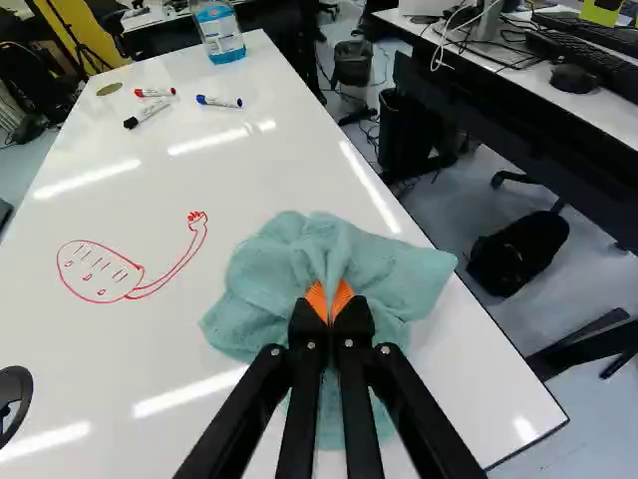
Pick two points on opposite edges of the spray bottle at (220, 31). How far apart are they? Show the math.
Real span ~ 9.6 cm
Opposite edges: (203, 37), (237, 26)
Apparent span = sqrt((237 - 203)**2 + (37 - 26)**2) = 36 px
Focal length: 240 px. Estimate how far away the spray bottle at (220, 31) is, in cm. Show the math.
Distance from the camera = focal length * real span / apparent span = 240 * 9.6 / 36 = 64.0 cm
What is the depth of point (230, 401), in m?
0.099
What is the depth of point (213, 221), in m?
0.334
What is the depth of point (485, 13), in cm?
52.8
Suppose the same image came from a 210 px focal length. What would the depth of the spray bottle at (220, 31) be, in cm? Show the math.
Distance from the camera = focal length * real span / apparent span = 210 * 9.6 / 36 = 56.0 cm
